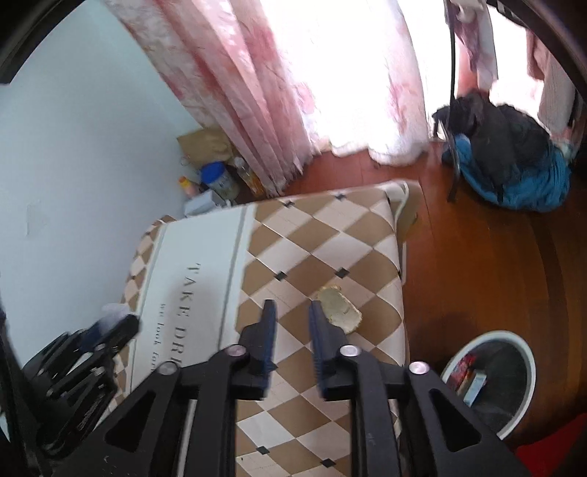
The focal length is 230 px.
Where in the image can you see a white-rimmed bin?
(492,333)

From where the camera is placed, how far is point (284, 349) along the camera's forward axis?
252 mm

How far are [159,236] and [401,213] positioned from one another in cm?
50.0

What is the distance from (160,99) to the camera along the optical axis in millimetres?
764

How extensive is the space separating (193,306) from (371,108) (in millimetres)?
813

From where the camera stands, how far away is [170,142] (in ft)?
2.999

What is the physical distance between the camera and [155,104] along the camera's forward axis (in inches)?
30.68

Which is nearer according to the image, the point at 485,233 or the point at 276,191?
the point at 485,233

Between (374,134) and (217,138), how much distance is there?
0.679 m

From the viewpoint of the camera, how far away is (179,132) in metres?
0.943

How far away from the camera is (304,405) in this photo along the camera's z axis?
21.2 cm

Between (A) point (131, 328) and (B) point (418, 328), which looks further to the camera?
(B) point (418, 328)

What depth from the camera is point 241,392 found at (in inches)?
2.59

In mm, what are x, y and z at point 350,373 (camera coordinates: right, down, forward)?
(21, 44, 70)

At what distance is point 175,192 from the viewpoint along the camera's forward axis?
0.979m

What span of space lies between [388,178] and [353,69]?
454 millimetres

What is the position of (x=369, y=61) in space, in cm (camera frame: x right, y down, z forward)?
(24.1, -57.8, 48.9)

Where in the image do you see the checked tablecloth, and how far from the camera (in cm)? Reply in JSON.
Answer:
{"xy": [312, 239], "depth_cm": 30.9}
